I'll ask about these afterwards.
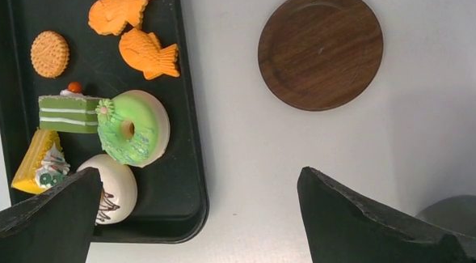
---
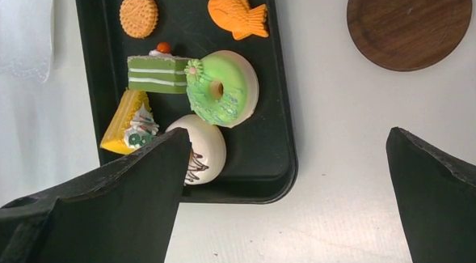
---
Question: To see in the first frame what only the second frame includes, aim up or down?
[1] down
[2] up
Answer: 1

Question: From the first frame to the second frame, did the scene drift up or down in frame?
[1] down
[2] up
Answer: 2

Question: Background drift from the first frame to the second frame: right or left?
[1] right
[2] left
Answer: 1

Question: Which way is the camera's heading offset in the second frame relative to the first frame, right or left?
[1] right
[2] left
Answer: 2

